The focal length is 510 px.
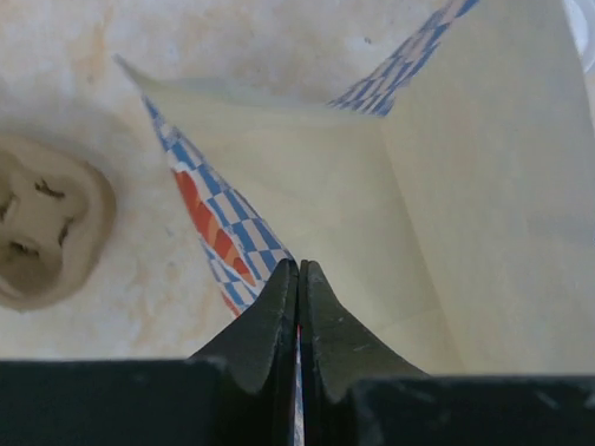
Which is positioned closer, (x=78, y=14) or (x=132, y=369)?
(x=132, y=369)

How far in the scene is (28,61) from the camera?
0.390 metres

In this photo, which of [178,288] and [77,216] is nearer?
[77,216]

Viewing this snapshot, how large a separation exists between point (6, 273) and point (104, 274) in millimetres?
77

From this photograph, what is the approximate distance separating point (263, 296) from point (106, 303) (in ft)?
1.065

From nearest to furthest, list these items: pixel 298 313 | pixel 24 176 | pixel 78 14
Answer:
pixel 298 313
pixel 24 176
pixel 78 14

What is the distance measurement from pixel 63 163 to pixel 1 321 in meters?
0.153

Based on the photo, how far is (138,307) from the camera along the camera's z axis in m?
0.404

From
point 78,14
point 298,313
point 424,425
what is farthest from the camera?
point 78,14

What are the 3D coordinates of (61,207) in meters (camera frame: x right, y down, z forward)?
(-0.170, -0.012, 0.366)

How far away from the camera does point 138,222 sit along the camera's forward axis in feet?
1.319

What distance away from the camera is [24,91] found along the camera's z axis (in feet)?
1.282

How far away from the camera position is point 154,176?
40.2cm

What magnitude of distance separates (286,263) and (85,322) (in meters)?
0.312

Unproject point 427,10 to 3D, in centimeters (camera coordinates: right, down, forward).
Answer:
(10.8, -17.7, 41.8)

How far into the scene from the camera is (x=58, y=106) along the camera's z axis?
15.49 inches

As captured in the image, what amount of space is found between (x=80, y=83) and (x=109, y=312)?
0.593 feet

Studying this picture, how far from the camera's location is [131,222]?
0.401m

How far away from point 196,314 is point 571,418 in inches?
15.51

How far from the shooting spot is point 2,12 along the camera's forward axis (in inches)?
15.25

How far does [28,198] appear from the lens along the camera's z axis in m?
0.363

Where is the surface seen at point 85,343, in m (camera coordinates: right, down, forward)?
(-0.166, 0.095, 0.401)

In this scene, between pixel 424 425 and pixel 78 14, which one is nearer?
pixel 424 425
